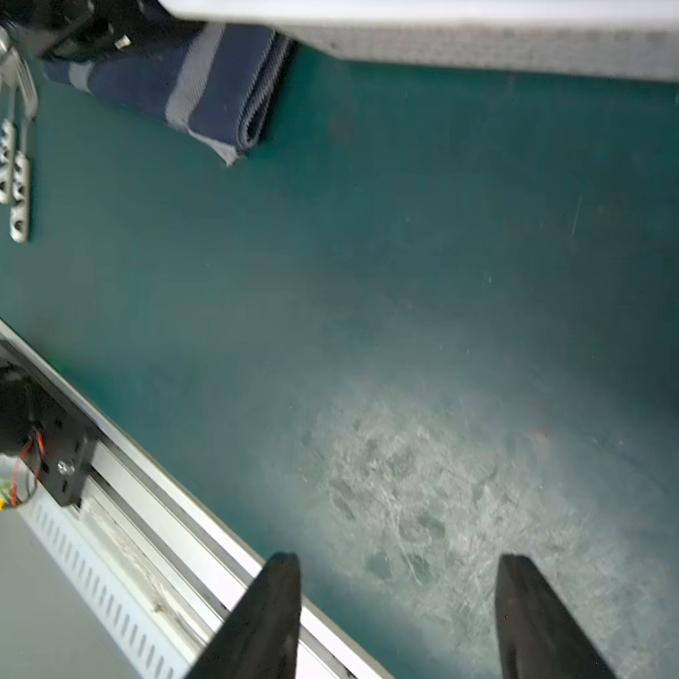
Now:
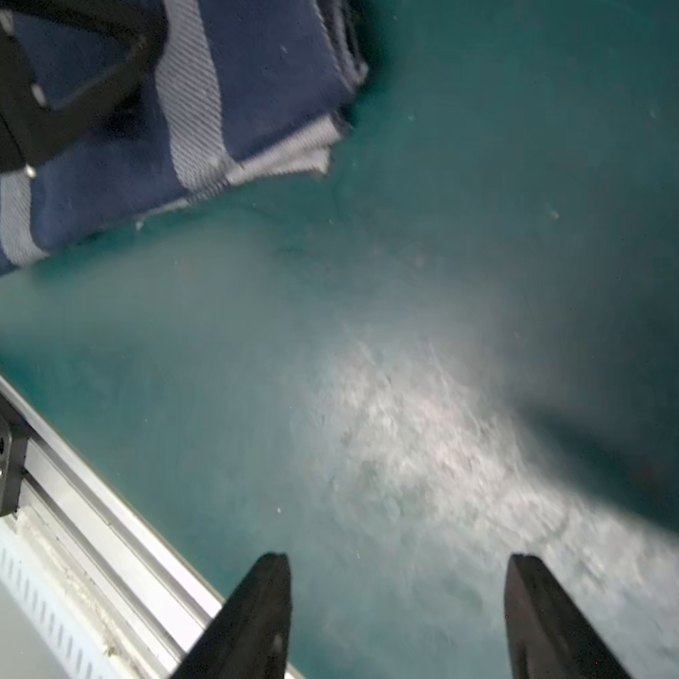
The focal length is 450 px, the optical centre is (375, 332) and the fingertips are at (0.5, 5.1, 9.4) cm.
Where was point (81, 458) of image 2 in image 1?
[144, 454]
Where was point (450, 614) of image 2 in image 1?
[423, 541]
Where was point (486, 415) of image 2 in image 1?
[448, 403]
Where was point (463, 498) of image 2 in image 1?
[433, 459]
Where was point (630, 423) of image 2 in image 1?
[534, 403]
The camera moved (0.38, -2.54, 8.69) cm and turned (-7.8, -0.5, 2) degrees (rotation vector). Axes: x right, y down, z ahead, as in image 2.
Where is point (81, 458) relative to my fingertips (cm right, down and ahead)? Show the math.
Match in image 1: (144, 454)
Lens distortion: small
Corrected for the turn = (144, 454) rotated by (7.8, 0.5, -2) degrees = (158, 397)
Parallax in x = 158 - 81 = 77 px
Pixels from centre = 158 - 375 = -217 px
Depth = (focal length * move right - pixels from centre * move ahead) / parallax = (450 * 0.38 - (-217) * 8.69) / 77 = (171 - (-1885.73)) / 77 = 2056.73 / 77 = 26.7 cm
Right of the camera ~ -17.5 cm
Down from the camera ~ 7.0 cm
Offset = (right, down, depth) - fingertips = (-17.5, 7.0, 26.7) - (0.5, 5.1, 9.4) = (-18.0, 1.9, 17.3) cm
Would the fingertips close on that exact spot? no
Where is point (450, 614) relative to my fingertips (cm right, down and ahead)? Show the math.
Match in image 1: (423, 541)
Lens distortion: small
Corrected for the turn = (423, 541) rotated by (7.8, 0.5, -2) degrees = (430, 469)
Parallax in y = 469 - 614 = -145 px
Pixels from centre = 469 - 332 = 137 px
Depth = (focal length * move down - pixels from centre * move ahead) / parallax = (450 * (-2.54) - 137 * 8.69) / (-145) = (-1143 - 1190.53) / (-145) = -2333.53 / (-145) = 16.1 cm
Right of the camera ~ 2.7 cm
Down from the camera ~ 9.4 cm
Offset = (right, down, depth) - fingertips = (2.7, 9.4, 16.1) - (0.5, 5.1, 9.4) = (2.2, 4.3, 6.7) cm
Would the fingertips close on that exact spot? no
